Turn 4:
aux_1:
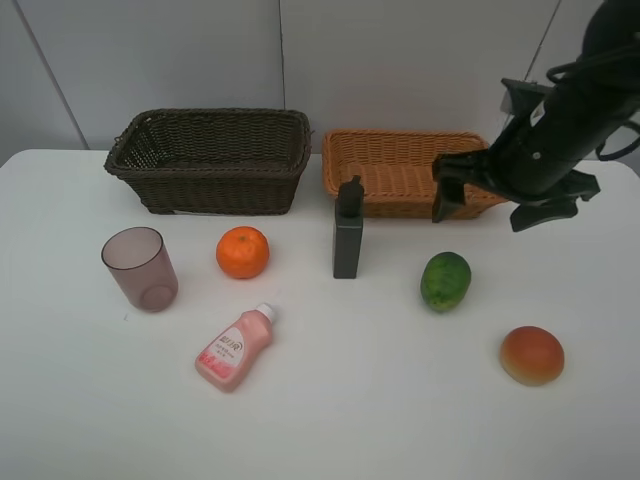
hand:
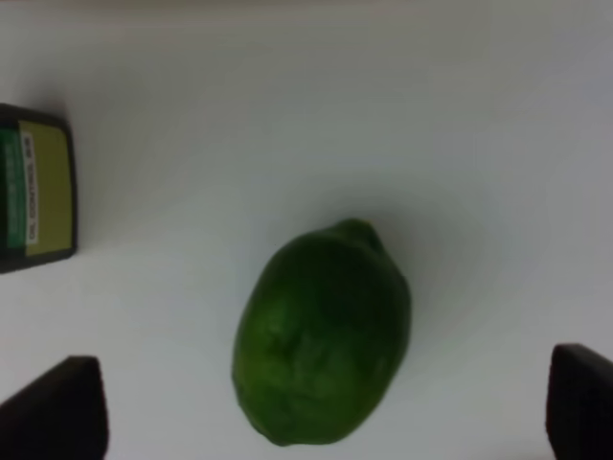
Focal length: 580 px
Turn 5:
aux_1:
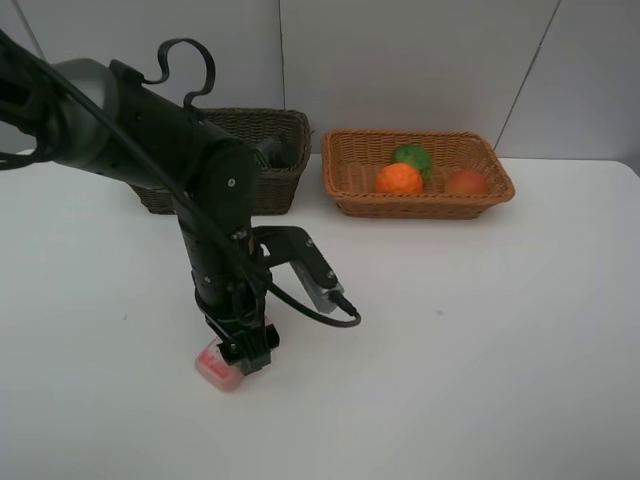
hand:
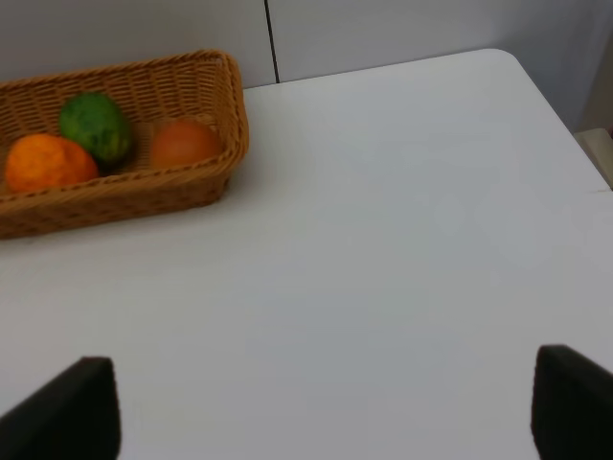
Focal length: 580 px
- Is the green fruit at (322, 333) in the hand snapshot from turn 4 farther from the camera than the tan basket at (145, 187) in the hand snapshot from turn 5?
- no
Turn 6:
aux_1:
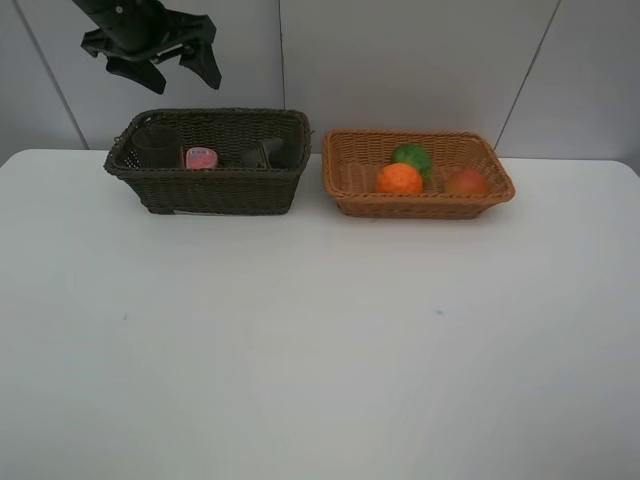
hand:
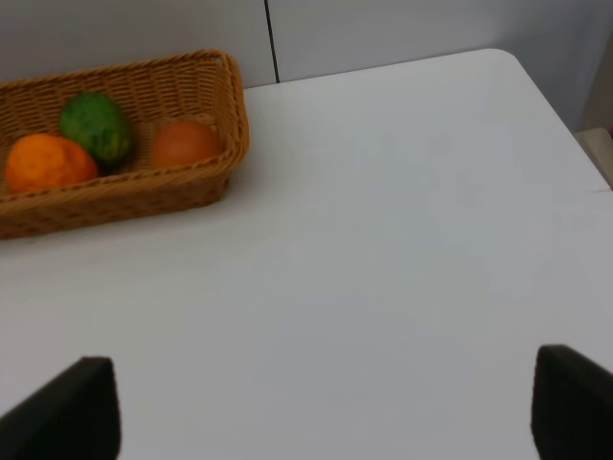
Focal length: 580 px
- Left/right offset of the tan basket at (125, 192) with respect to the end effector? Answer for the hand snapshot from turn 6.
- left 15.2 cm
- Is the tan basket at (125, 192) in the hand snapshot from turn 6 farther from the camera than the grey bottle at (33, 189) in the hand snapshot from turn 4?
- yes
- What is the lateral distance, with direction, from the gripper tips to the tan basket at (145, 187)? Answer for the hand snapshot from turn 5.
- left 13.6 cm
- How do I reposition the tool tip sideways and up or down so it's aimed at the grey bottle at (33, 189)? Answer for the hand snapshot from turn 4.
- left 11.2 cm; up 0.2 cm
